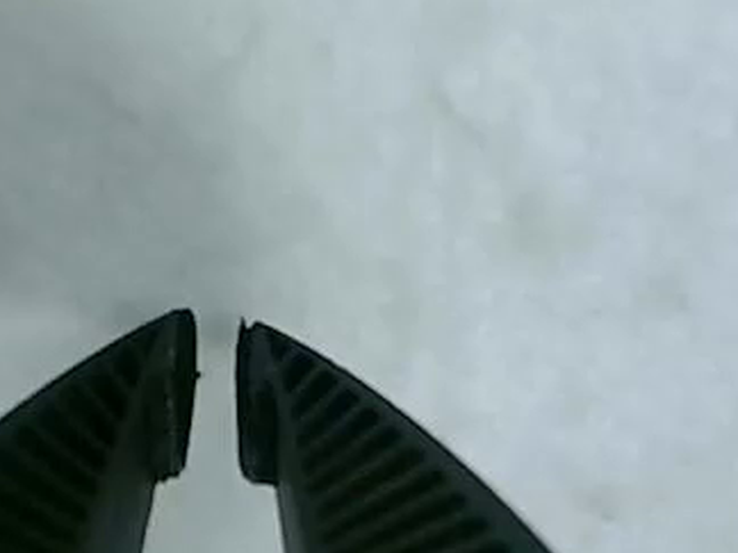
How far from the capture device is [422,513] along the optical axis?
0.320 feet

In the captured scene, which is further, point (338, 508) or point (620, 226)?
point (620, 226)

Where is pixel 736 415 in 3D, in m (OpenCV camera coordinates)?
(0.051, 0.019, 0.152)

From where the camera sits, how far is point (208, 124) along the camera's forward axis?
12.6 centimetres

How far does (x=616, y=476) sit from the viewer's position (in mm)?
155

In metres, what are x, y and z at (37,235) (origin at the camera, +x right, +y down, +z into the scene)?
(-0.043, -0.005, 0.131)

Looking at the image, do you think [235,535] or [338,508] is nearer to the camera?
[338,508]

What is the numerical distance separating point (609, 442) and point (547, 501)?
1.3 centimetres

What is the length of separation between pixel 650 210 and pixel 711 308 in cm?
1.8

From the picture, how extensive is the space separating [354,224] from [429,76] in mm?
22

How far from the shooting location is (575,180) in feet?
0.437

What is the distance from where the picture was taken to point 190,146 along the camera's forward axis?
127 mm

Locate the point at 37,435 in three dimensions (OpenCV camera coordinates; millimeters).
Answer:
(-34, 16, 103)

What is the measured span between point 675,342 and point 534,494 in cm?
3.1

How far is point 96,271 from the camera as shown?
13.4 cm

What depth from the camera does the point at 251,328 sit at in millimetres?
130

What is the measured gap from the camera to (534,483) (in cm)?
15.5

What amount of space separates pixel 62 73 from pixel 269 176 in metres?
0.029

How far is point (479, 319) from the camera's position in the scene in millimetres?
141

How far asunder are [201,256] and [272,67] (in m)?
0.027
